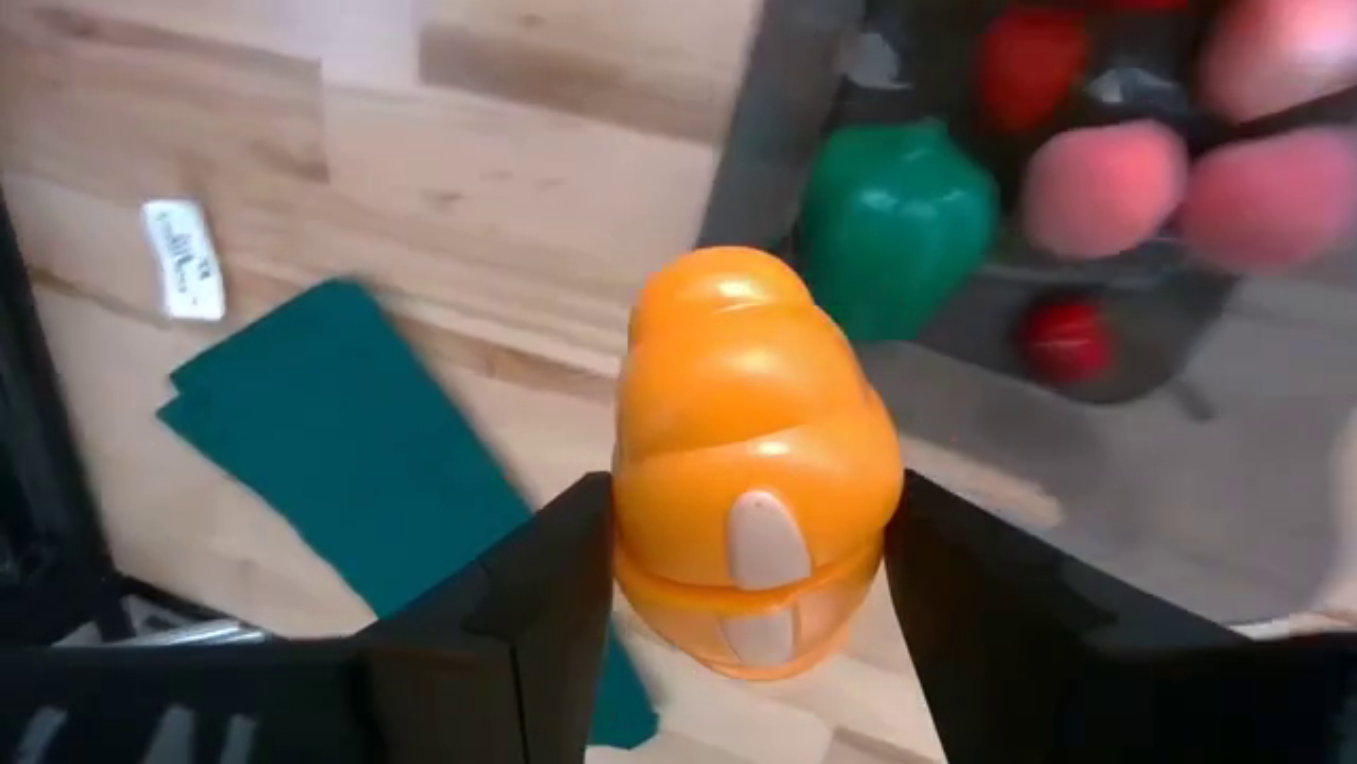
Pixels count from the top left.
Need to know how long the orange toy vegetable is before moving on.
Along its longest axis, the orange toy vegetable measures 2.4 inches.

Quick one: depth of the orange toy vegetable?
The orange toy vegetable is at a depth of 3.4 inches.

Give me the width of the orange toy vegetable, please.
The true width of the orange toy vegetable is 1.5 inches.

